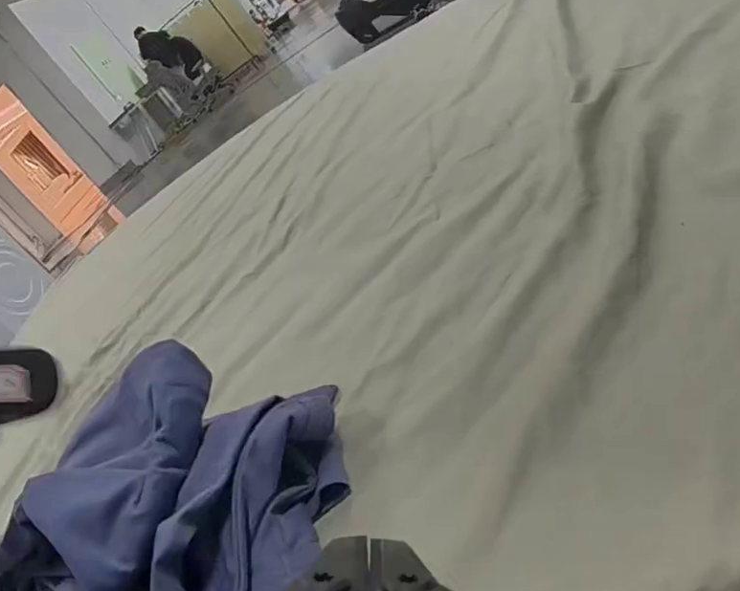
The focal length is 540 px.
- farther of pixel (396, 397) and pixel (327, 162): Pixel (327, 162)
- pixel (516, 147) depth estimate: 0.40 meters
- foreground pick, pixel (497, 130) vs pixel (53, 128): Pixel (497, 130)
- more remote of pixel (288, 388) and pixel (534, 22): Pixel (534, 22)
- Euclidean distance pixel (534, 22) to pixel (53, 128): 8.11 meters
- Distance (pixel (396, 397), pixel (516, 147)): 0.23 meters
